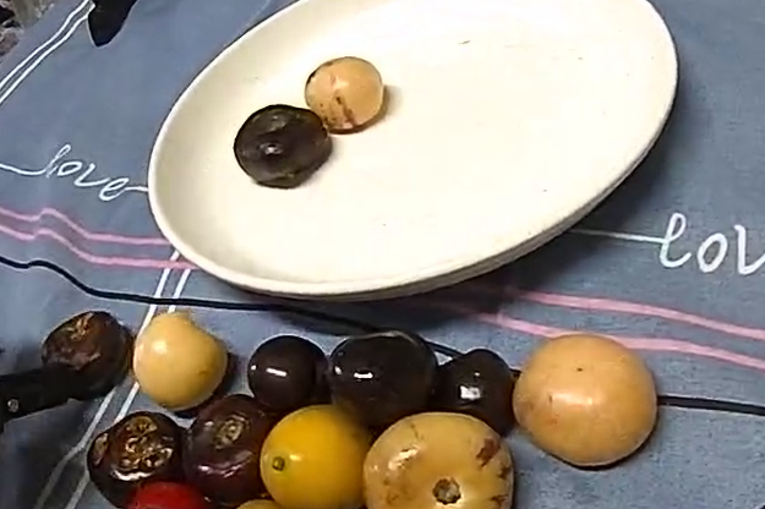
- Seen from the camera, does reaching the pale fruit at x=344, y=93 from its left put the hand between the rough dark brown fruit at x=86, y=351 and the pale fruit at x=344, y=93?
Options: yes | no
- yes
- If this photo were mirrored top-to-bottom, would the rough dark brown fruit at x=86, y=351 appear on the right or left of the dark purple fruit at x=283, y=146?
Options: right | left
- left
- Cropping slivers off the image's upper edge, which object is lost sooner, the dark purple fruit at x=283, y=146 or the rough dark brown fruit at x=86, y=351?
Options: the rough dark brown fruit | the dark purple fruit
- the dark purple fruit
